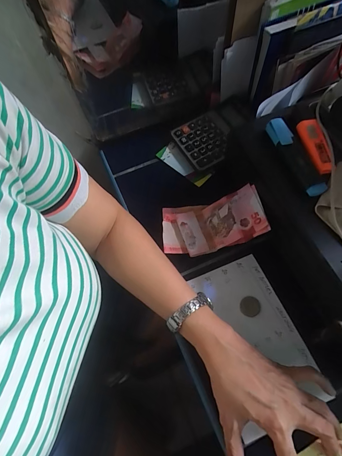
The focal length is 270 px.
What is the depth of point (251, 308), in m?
0.348
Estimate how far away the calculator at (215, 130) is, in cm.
44.5
